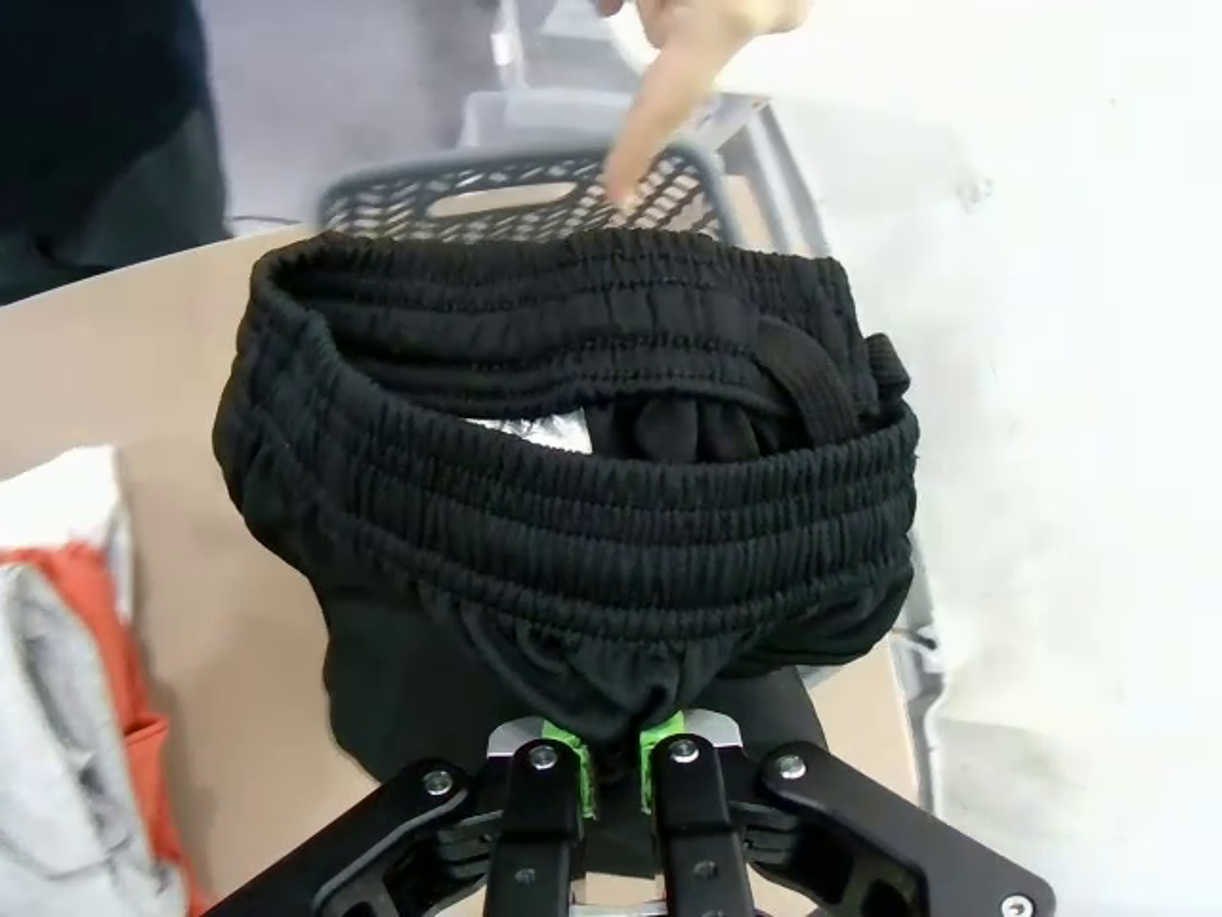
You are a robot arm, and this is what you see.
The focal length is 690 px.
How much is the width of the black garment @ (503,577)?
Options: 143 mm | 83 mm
83 mm
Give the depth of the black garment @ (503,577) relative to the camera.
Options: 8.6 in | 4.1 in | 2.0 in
4.1 in
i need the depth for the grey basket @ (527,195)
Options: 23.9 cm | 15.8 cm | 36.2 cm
36.2 cm
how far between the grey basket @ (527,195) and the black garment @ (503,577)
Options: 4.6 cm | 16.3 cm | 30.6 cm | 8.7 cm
30.6 cm
